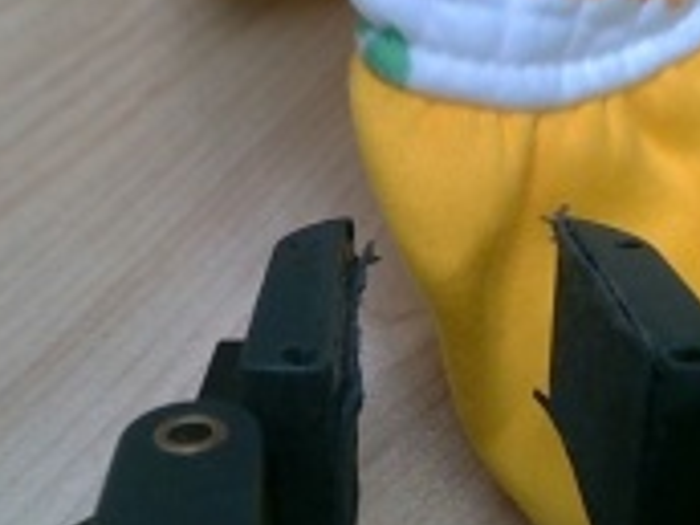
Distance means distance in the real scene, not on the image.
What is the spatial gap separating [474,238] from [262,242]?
0.059 m

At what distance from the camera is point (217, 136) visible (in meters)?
0.161

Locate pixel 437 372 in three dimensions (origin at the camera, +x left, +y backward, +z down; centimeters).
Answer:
(-1.4, -14.4, 1.8)

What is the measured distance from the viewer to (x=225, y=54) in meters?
0.167

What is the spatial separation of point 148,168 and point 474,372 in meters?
0.076

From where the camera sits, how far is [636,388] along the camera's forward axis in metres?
0.076

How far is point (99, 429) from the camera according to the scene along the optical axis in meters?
0.142

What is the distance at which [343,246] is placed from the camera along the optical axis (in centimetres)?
9.8

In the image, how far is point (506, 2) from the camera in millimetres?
120

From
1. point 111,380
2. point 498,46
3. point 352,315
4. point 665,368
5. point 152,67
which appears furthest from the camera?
point 152,67

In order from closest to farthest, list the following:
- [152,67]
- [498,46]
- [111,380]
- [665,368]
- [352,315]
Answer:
1. [665,368]
2. [352,315]
3. [498,46]
4. [111,380]
5. [152,67]

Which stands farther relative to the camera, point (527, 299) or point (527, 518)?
point (527, 518)

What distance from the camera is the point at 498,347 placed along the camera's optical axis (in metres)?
0.112

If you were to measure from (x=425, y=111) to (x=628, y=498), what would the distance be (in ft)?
0.166

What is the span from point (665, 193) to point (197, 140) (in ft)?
0.271

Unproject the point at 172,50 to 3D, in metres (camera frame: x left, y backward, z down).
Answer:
(0.033, -0.167, -0.040)

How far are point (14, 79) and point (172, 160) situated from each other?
35 mm

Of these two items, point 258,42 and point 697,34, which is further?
point 258,42

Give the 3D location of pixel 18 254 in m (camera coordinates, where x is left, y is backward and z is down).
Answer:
(0.057, -0.152, -0.001)

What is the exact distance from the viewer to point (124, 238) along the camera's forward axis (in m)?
0.153

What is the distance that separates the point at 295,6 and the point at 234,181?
3.9 centimetres

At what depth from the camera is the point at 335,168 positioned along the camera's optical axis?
0.517 feet

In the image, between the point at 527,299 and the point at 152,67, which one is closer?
the point at 527,299
